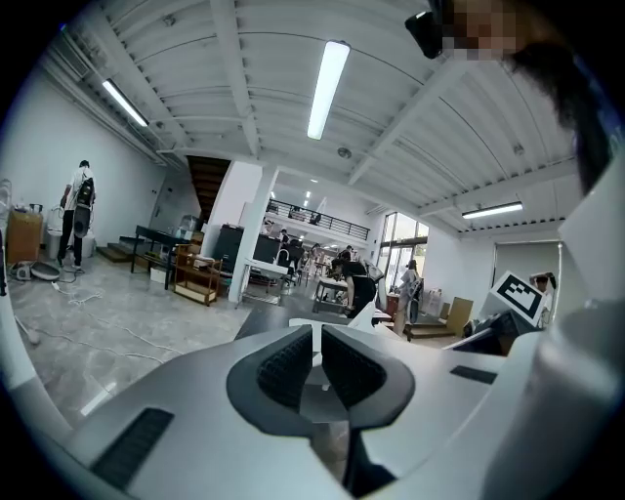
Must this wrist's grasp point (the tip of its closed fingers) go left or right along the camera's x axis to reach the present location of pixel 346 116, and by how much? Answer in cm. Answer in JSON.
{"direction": "right", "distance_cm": 38.6}

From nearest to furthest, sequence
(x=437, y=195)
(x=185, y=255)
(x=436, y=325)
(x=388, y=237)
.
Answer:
1. (x=185, y=255)
2. (x=437, y=195)
3. (x=436, y=325)
4. (x=388, y=237)

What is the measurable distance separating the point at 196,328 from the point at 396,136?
3232 mm

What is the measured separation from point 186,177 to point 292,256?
176.65 inches

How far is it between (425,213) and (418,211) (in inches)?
7.88

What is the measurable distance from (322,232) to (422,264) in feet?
12.533

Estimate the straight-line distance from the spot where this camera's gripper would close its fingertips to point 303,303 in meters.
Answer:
2.770

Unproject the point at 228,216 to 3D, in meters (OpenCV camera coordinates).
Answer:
(-1.988, -0.814, 3.047)

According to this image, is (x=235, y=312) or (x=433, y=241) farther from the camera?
(x=433, y=241)

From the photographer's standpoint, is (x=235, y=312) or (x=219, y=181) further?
(x=219, y=181)

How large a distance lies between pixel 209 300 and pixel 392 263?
5.936 metres

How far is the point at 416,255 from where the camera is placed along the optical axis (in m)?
5.010

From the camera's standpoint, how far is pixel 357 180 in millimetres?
2777

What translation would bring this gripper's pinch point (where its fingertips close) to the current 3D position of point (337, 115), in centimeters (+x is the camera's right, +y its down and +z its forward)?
(27.8, -180.1, 137.6)

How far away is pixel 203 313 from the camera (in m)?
1.616

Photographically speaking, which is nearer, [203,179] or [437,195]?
[437,195]

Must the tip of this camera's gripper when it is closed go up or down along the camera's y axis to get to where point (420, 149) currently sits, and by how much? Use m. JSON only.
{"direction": "up", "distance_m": 1.490}

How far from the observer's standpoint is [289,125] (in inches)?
71.30

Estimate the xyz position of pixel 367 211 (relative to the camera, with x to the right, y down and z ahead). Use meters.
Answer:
(1.964, -1.514, 5.246)

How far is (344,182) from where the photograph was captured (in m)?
2.725

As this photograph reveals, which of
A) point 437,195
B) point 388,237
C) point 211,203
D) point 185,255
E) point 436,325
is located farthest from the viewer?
point 388,237

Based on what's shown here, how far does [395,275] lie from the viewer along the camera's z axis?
537.0 cm

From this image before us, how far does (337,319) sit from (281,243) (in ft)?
8.124

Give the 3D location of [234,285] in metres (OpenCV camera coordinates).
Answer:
(-1.365, 0.577, 2.305)

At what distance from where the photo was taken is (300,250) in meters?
3.455

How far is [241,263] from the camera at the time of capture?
2357 mm

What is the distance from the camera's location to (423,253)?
4.741 metres
